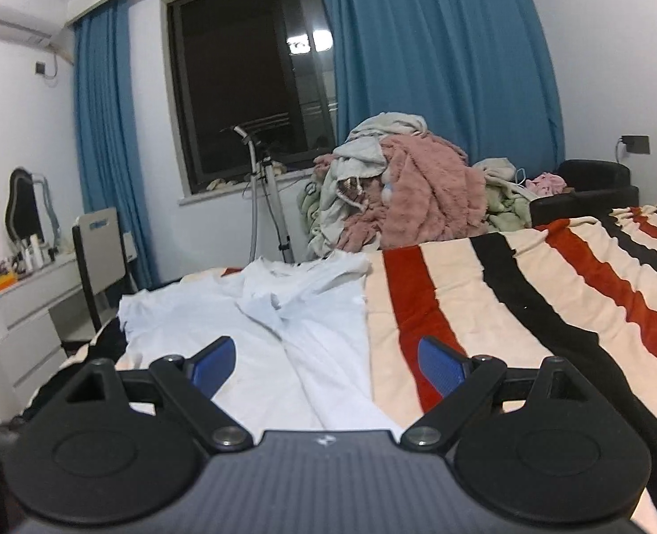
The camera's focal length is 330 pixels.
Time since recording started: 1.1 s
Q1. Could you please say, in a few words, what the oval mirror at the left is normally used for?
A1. Checking one's appearance

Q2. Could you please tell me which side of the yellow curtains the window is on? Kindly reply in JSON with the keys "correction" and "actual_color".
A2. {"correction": "The curtains are not yellow; the window is between two blue curtains.", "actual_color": "blue"}

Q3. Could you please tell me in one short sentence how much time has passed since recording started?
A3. It has been 1.1 seconds since recording started.

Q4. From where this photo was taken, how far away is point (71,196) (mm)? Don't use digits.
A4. one thousand five hundred ninety-eight millimetres

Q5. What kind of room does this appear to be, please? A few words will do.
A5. A bedroom

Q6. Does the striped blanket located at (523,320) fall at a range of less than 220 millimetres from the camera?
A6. no

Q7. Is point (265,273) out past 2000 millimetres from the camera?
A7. no

